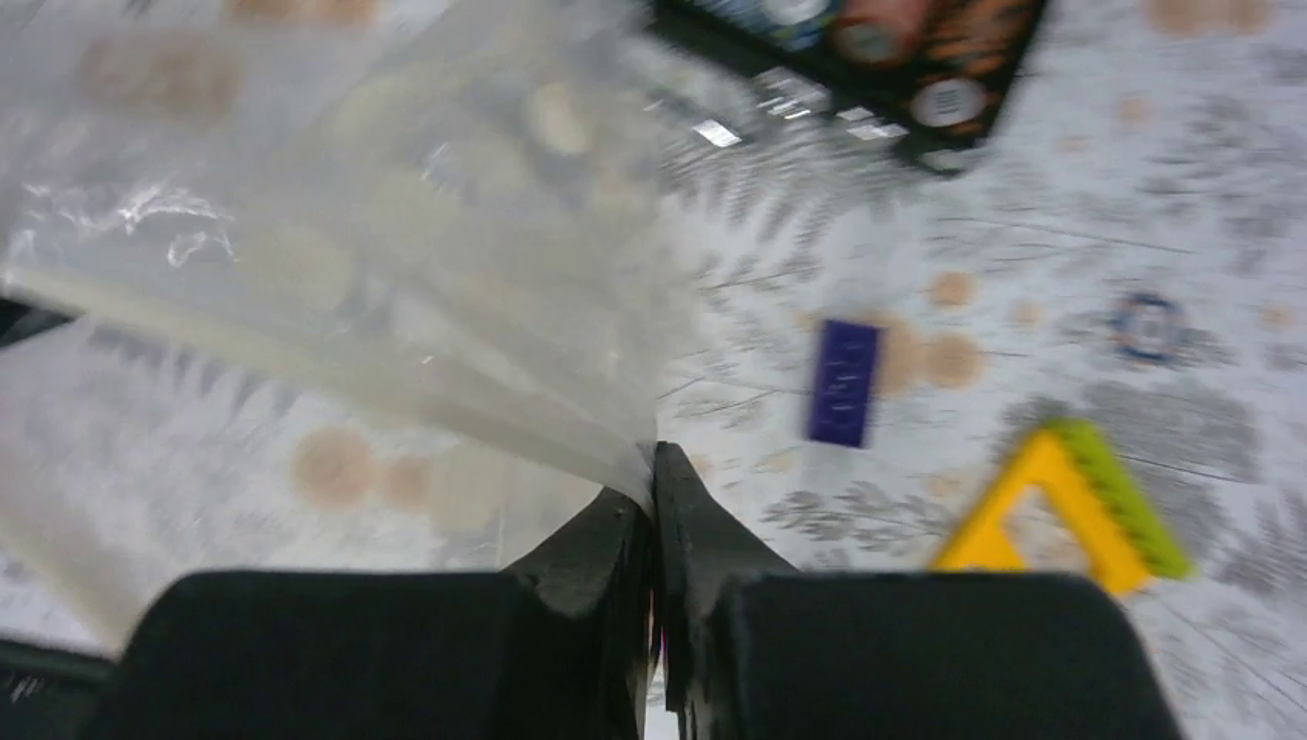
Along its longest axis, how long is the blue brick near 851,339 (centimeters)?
6.3
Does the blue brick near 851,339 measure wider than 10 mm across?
yes
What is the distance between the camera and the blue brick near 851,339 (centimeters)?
34.7
